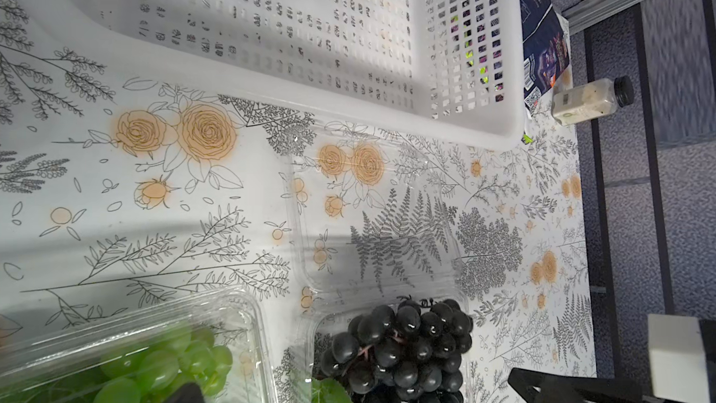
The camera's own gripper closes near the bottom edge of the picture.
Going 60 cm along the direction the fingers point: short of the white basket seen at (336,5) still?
No.

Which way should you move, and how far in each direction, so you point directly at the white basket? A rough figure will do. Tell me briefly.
Slide 3 cm left and 9 cm up.

